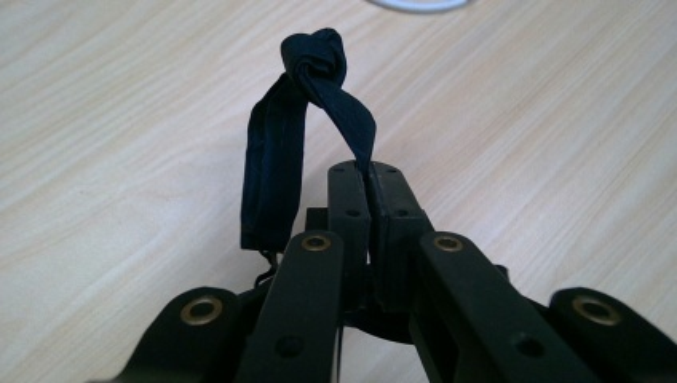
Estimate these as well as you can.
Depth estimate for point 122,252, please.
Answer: Around 17.6 centimeters
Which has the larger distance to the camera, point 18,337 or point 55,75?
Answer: Point 55,75
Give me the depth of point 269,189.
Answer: Around 13.0 centimeters
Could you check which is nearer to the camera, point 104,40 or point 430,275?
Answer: Point 430,275
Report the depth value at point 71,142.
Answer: Around 18.9 centimeters
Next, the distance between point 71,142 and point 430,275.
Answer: Around 20.8 centimeters
